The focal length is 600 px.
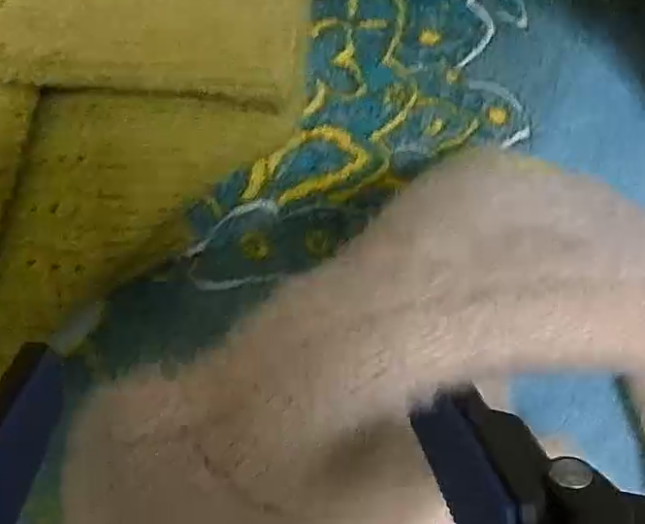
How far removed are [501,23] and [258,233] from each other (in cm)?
11.2

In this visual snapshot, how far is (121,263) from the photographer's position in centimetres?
19.1

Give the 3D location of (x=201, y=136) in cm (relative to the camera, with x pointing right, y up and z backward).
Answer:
(-3.8, 4.0, -18.4)

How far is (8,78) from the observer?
162mm

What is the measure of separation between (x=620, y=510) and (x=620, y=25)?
0.174 metres

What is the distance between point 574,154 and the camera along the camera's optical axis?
0.614ft

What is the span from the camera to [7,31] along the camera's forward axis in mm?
156

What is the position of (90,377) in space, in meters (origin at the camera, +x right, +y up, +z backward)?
(-0.081, -0.043, -0.201)

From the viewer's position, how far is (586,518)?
0.242 ft

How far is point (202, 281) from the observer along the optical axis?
200 millimetres

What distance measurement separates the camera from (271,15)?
172mm

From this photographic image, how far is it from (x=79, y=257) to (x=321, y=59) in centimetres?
10.7

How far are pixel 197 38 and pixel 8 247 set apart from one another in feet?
0.313

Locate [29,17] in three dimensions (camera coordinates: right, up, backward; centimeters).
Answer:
(-8.9, 7.5, -15.7)

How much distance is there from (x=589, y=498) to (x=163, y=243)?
0.510ft

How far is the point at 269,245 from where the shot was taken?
7.81 inches

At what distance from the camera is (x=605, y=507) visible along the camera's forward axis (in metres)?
0.075
